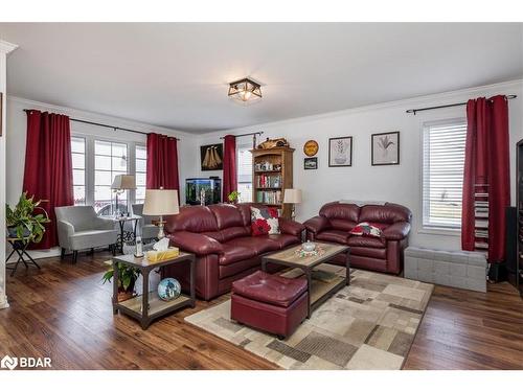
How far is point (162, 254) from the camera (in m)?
2.437
